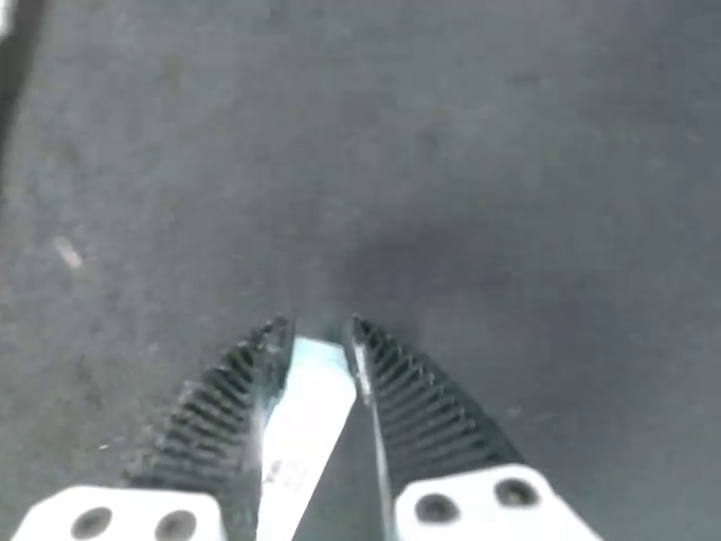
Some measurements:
point (222, 100) camera distance ... 5 inches
point (41, 237) camera range ... 5 inches
point-to-point distance point (613, 151)–point (41, 237) ... 6 inches
distance point (345, 292) to point (526, 109) ... 3 inches
point (345, 292) distance to camera ... 6 inches
sensor-to-point (526, 109) distance ... 5 inches
